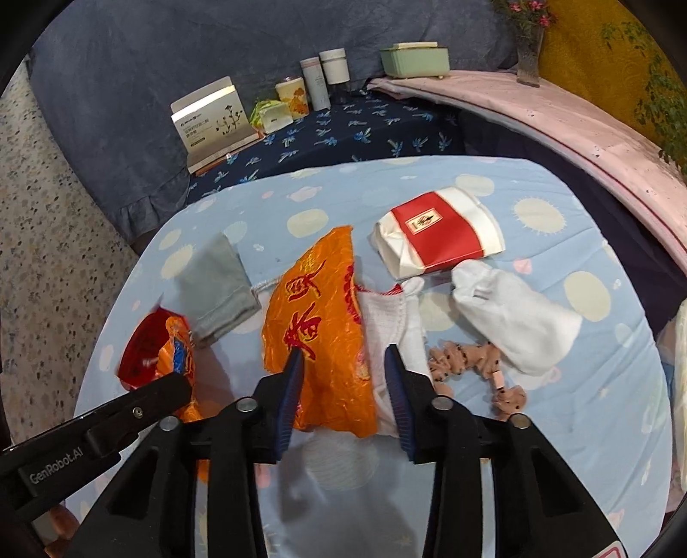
Question: Could you work out the distance between point (243,89) and point (208,339) (inches)?
Answer: 31.4

Question: Could you work out the distance between point (258,287) and point (459,359) (inches)?
Answer: 7.1

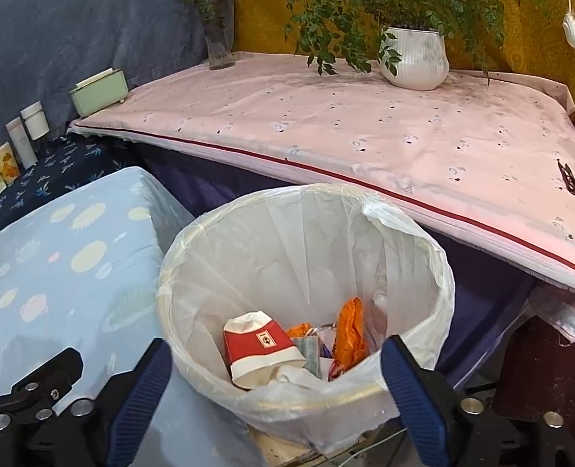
Question: Could you work out the distance between point (408,236) and point (472,230) (inches)?
Answer: 2.6

Question: Could you work out the distance between point (115,102) and point (422,336) (inches)?
Answer: 43.2

